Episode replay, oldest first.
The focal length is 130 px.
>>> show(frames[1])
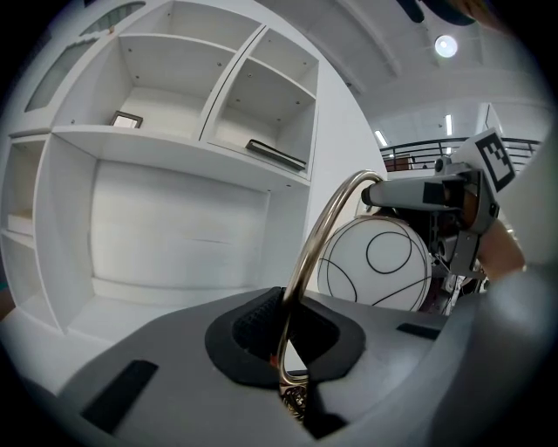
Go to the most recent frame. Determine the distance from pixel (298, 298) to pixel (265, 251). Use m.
0.46 metres
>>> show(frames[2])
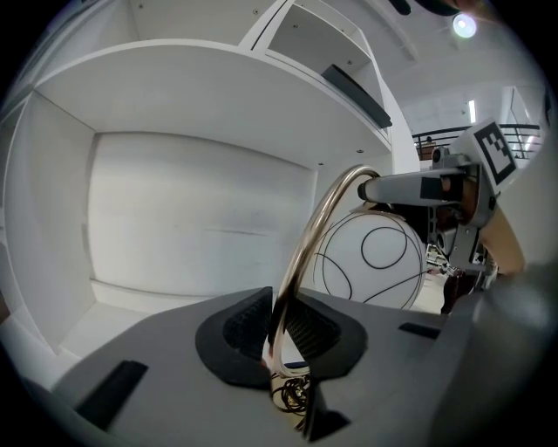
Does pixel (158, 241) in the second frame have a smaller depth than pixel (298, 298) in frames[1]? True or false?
false
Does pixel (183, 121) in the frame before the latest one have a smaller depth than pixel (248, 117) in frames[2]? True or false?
false
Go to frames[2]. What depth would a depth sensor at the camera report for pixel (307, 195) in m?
0.41 metres
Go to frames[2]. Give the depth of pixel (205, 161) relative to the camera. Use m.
0.29 metres
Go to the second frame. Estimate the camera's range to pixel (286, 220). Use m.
0.40 metres
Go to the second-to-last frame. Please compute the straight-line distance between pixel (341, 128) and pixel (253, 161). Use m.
0.97 metres
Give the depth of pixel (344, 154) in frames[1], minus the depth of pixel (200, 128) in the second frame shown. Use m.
0.63 metres
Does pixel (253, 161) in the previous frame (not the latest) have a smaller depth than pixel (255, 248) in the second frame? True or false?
true
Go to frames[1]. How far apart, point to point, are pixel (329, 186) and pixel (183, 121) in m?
0.79 metres
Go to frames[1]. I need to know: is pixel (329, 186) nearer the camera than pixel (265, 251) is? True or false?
false
